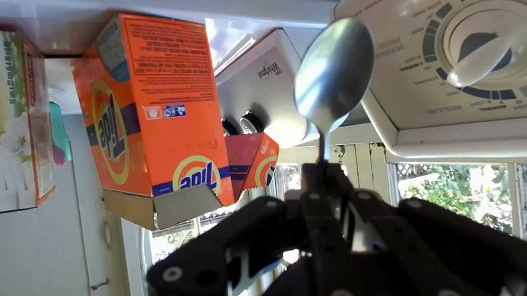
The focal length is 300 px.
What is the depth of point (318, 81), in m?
0.145
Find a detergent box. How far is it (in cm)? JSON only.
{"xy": [145, 83], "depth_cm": 30.1}
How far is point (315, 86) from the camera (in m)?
0.146
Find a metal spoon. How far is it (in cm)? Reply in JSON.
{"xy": [334, 75], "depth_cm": 14.2}
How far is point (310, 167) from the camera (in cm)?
16.0
